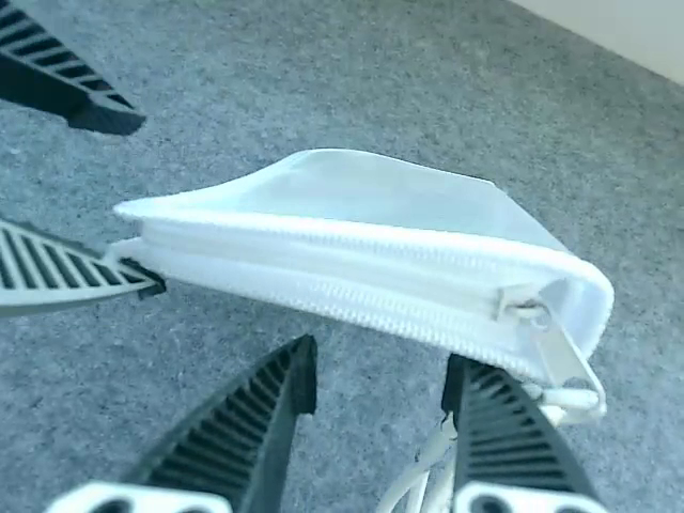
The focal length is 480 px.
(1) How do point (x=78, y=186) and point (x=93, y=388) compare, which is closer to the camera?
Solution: point (x=93, y=388)
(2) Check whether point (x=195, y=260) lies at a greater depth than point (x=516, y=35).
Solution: no
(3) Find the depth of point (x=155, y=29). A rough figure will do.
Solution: around 35 cm
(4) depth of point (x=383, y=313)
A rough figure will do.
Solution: around 11 cm
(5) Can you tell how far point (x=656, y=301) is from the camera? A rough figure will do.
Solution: around 29 cm
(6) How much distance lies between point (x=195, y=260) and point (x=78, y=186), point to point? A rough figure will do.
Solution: around 20 cm
